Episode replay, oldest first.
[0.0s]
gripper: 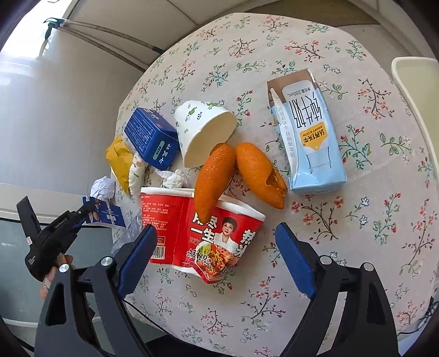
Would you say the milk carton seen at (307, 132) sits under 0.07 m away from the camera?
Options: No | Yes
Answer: No
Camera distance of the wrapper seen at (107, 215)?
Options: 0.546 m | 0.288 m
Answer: 0.288 m
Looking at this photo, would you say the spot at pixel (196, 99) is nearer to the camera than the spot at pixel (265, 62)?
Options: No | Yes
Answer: No
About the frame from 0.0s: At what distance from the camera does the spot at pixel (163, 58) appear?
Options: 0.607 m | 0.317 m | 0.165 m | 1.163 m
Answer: 0.317 m
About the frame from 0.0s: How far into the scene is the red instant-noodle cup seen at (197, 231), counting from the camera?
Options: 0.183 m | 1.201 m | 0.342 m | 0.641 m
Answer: 0.183 m
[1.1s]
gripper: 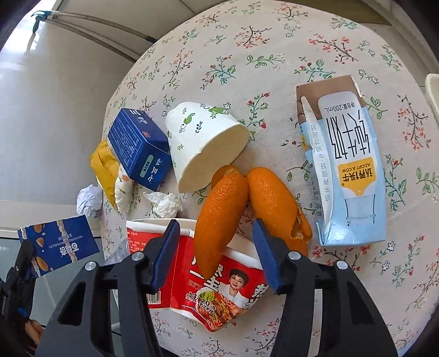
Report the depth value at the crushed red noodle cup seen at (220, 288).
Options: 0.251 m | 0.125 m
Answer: 0.125 m
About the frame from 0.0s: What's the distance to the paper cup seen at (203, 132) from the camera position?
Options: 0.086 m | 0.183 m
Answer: 0.183 m
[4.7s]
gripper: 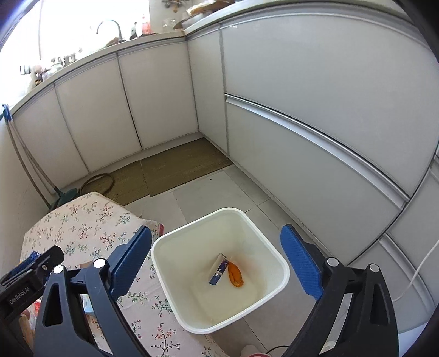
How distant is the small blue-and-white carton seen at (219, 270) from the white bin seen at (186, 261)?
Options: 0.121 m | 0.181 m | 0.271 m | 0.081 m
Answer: 0.121 m
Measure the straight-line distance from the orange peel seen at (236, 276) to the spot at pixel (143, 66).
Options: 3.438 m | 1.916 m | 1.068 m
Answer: 1.068 m
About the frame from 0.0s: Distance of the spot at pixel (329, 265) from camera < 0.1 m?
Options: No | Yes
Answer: Yes
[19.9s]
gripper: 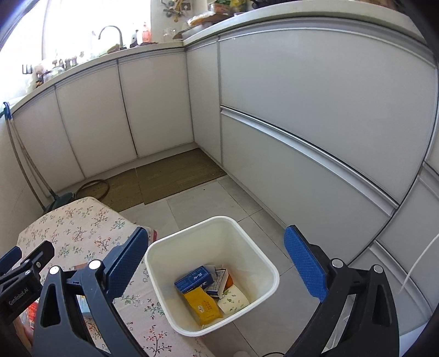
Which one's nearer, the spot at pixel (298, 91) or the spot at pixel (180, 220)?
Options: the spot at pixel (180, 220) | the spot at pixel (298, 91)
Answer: the spot at pixel (298, 91)
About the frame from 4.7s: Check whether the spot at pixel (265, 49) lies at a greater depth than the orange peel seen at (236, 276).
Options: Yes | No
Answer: No
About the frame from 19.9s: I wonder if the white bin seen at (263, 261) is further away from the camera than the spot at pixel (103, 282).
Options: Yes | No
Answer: Yes
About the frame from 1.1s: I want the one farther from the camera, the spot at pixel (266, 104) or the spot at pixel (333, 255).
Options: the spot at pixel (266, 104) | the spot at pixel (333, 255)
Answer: the spot at pixel (266, 104)
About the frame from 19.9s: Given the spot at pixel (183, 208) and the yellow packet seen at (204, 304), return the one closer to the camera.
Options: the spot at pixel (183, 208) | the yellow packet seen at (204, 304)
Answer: the yellow packet seen at (204, 304)
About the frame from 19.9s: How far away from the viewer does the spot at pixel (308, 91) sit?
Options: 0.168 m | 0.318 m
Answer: 0.318 m
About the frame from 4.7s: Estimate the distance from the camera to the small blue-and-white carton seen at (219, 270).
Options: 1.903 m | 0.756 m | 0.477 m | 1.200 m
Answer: 0.477 m
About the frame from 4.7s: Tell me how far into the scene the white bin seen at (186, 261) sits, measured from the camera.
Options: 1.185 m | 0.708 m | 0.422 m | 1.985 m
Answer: 0.422 m
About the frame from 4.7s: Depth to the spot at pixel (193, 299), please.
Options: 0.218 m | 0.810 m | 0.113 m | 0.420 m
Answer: 0.420 m
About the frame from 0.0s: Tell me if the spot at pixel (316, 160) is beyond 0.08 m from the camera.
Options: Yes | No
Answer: Yes
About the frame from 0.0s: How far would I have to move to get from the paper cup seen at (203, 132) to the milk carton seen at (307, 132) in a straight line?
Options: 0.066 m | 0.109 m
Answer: 0.109 m
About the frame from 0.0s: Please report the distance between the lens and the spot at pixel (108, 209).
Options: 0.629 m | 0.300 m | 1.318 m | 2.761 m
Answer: 0.300 m
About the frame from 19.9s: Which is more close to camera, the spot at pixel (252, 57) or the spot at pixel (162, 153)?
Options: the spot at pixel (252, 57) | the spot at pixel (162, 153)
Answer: the spot at pixel (252, 57)
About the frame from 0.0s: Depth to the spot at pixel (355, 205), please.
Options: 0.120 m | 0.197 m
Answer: 0.120 m
